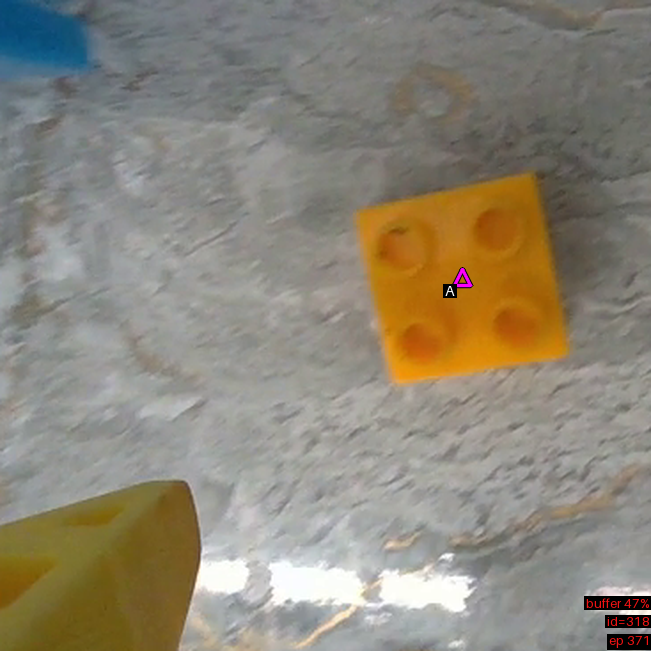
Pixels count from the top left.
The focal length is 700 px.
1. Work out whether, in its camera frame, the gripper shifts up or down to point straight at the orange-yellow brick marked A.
up
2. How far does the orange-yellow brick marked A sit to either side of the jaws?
right: 0.2 inches
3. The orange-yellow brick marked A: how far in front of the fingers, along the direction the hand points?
1.3 inches
